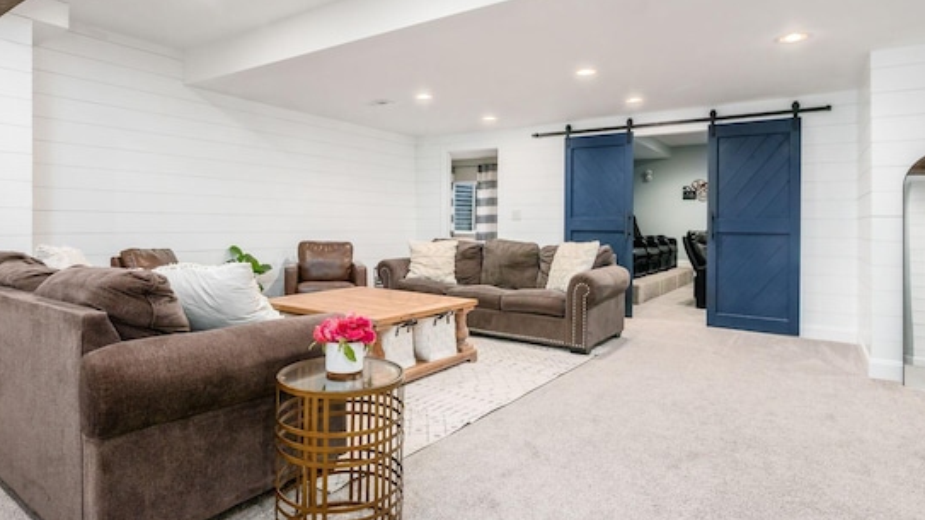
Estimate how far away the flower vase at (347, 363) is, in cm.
175.8
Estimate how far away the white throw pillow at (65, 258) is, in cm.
304.1
